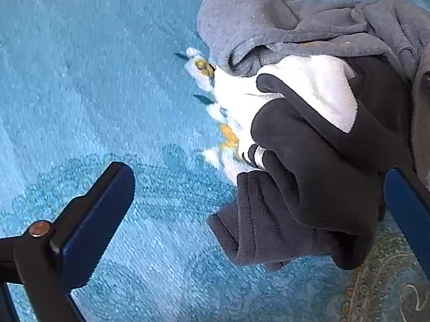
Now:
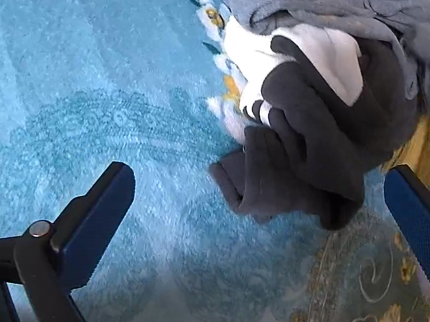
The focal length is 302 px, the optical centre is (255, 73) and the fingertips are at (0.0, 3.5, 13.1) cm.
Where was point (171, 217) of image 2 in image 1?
[175, 272]
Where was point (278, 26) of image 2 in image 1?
[263, 64]
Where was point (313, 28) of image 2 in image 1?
[297, 59]
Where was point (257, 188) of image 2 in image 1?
[252, 235]
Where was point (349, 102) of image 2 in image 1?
[346, 128]
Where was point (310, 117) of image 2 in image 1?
[300, 153]
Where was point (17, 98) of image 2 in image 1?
[16, 169]
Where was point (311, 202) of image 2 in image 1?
[317, 243]
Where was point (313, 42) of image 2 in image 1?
[298, 73]
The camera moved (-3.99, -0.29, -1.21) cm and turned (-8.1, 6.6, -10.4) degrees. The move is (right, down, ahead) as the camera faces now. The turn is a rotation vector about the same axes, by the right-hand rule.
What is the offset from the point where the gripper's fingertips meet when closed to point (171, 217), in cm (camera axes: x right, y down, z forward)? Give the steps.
Match in image 1: (175, 272)
Lens distortion: too large to triangulate
Estimated depth: about 19.7 cm
Right of the camera: about -6.1 cm
Down from the camera: about 10.6 cm
Offset = (right, down, depth) - fingertips = (-6.1, 10.6, 19.7) - (0.0, 3.5, 13.1) = (-6.1, 7.1, 6.6) cm
Between the fingers? no
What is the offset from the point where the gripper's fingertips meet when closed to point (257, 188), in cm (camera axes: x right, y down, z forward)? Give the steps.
Match in image 1: (252, 235)
Lens distortion: large, but it has little effect on this depth
Without the rotation = (252, 235) rotated by (8.1, -6.6, 10.4) degrees = (194, 179)
Shift in x = 194 - 257 = -63 px
Pixels from centre = 194 - 255 = -61 px
Depth = (focal length * move right - pixels from centre * move ahead) / shift = (302 * (-3.99) - (-61) * (-1.21)) / (-63) = (-1204.98 - 73.81) / (-63) = -1278.79 / (-63) = 20.3 cm
Right of the camera: about 0.1 cm
Down from the camera: about 8.2 cm
Offset = (right, down, depth) - fingertips = (0.1, 8.2, 20.3) - (0.0, 3.5, 13.1) = (0.1, 4.7, 7.2) cm
Between the fingers? no
